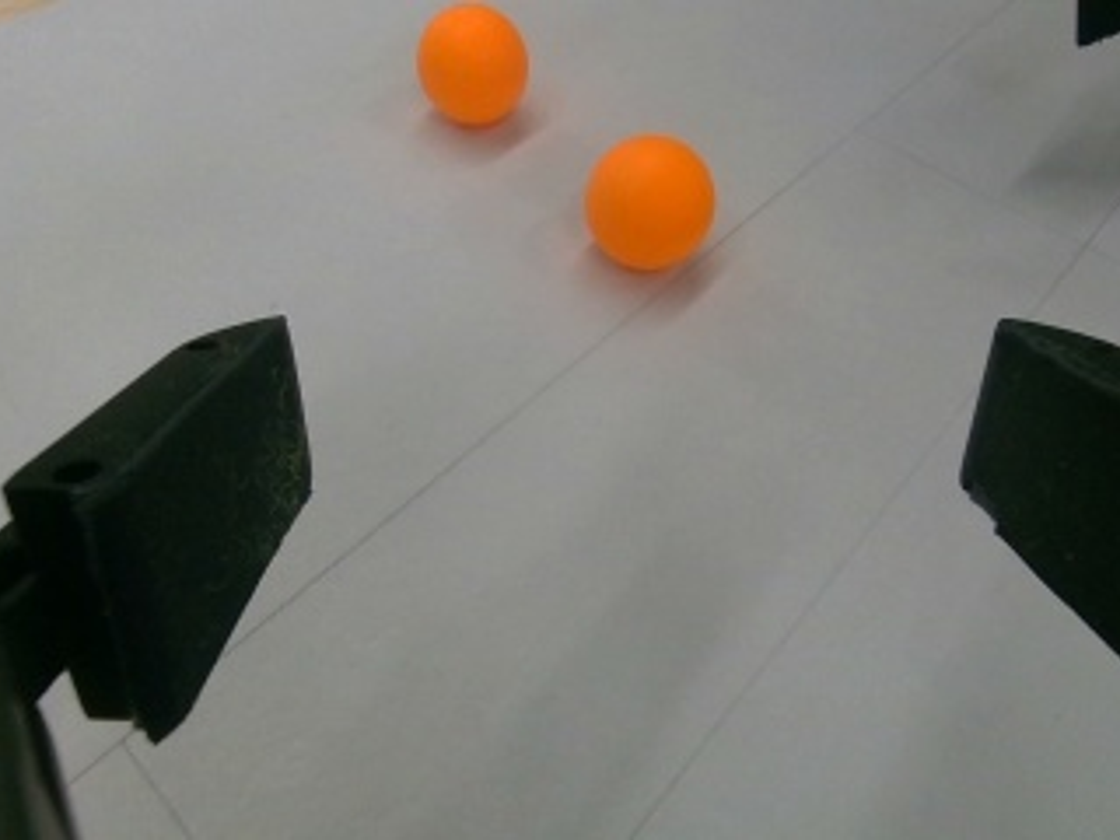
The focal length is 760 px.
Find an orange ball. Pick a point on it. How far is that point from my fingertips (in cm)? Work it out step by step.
Where the fingertips would meet: at (621, 387), depth ≈ 10.8 cm
Orange ball: at (470, 47), depth ≈ 25.8 cm
Forward = object depth − fingertip depth = 25.8 − 10.8 = 15.0 cm
Right of the fingertips ≈ -4.5 cm
Down from the fingertips ≈ -12.3 cm
Straight-line distance = √(forward² + right² + down²) = √(15.0² + (-4.5)² + (-12.3)²) = 19.9 cm
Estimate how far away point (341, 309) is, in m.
0.233
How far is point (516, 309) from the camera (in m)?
0.236
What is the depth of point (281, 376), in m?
0.090
